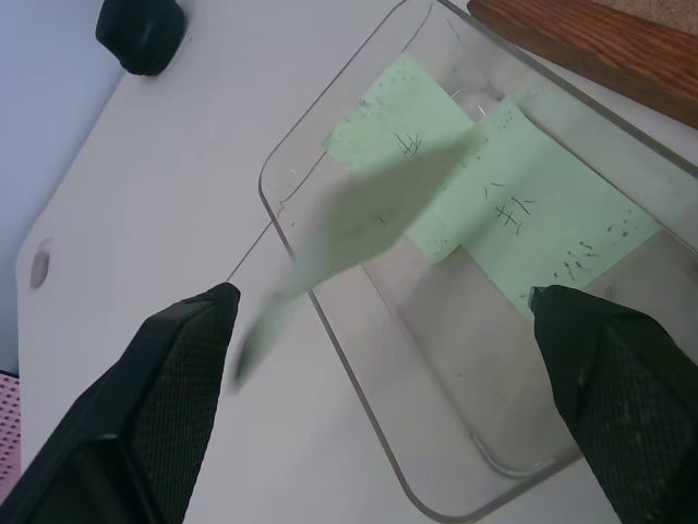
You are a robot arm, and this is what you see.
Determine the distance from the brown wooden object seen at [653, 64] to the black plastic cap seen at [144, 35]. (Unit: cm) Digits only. 41.0
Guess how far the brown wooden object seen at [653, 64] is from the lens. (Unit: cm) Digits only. 13.7
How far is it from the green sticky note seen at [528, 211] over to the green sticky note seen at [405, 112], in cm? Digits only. 7.5
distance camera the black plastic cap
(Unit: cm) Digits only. 39.0
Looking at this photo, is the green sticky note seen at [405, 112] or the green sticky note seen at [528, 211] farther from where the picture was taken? green sticky note seen at [405, 112]
